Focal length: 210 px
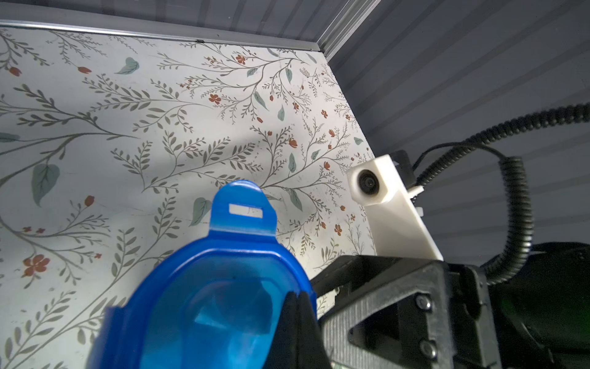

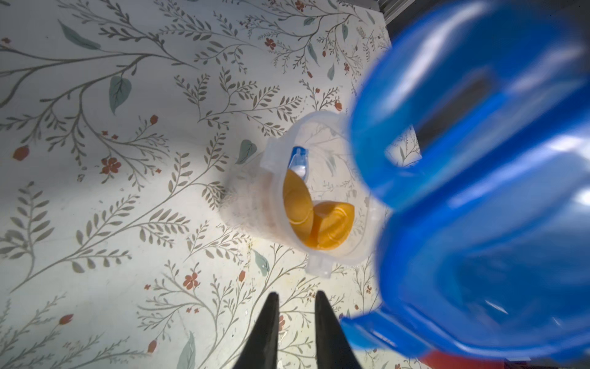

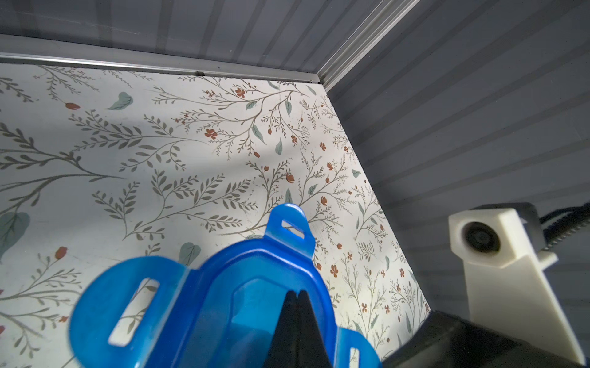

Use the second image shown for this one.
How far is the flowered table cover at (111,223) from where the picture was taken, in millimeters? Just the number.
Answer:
165
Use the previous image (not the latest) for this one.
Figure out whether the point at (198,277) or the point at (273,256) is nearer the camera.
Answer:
point at (198,277)
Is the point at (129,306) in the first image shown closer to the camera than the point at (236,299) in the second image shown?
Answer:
yes
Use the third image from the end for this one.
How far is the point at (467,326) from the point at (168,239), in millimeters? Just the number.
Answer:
228
